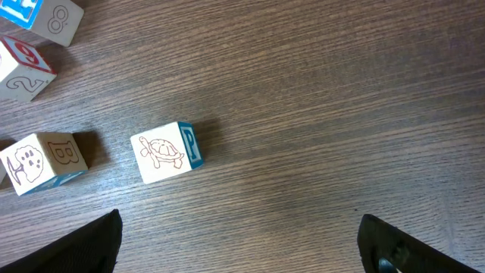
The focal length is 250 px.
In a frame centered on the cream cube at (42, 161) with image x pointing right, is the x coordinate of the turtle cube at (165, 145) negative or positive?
positive

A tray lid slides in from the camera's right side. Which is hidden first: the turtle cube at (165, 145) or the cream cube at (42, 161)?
the turtle cube

